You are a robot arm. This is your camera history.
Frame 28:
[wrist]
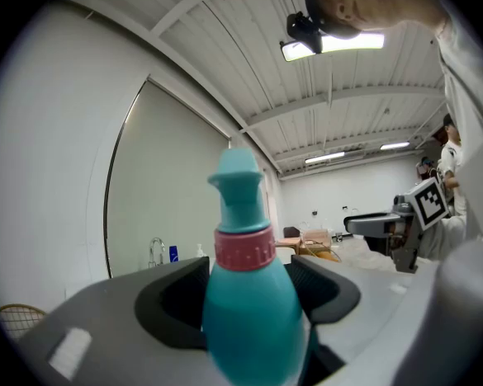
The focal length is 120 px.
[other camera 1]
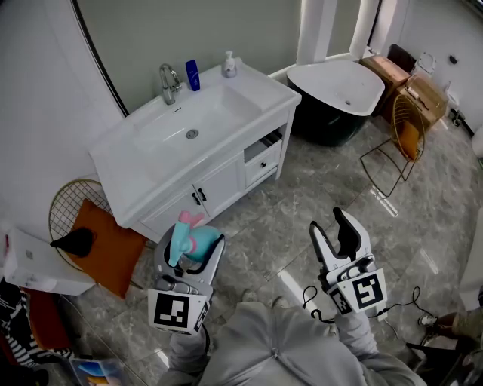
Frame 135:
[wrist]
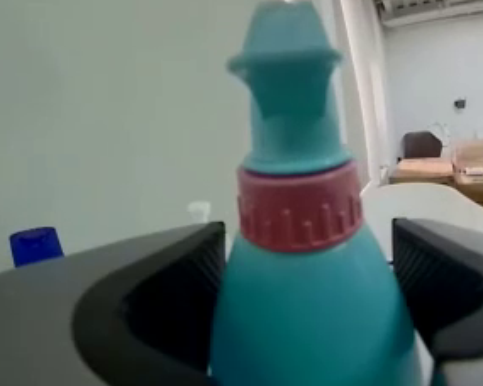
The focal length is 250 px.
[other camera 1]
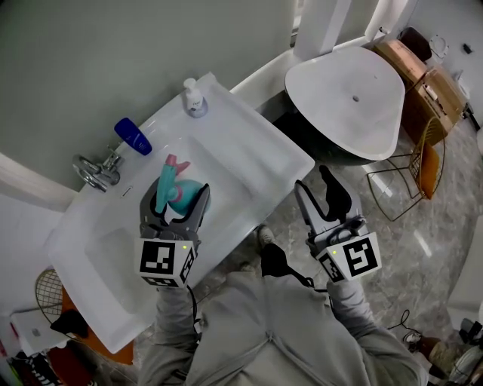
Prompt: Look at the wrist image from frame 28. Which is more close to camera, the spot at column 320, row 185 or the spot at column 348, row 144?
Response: The spot at column 348, row 144 is closer to the camera.

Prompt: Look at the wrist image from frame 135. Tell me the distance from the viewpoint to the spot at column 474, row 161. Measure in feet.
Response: 5.2 ft or so.

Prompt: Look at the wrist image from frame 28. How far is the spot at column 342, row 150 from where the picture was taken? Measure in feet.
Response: I'd say 10.2 ft.

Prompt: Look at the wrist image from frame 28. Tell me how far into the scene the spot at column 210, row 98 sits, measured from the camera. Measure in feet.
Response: The camera is 5.2 ft from the spot at column 210, row 98.

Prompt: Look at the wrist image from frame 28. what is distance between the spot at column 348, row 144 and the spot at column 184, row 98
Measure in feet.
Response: ~12.5 ft

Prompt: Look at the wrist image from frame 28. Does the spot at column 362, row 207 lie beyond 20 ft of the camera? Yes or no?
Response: No

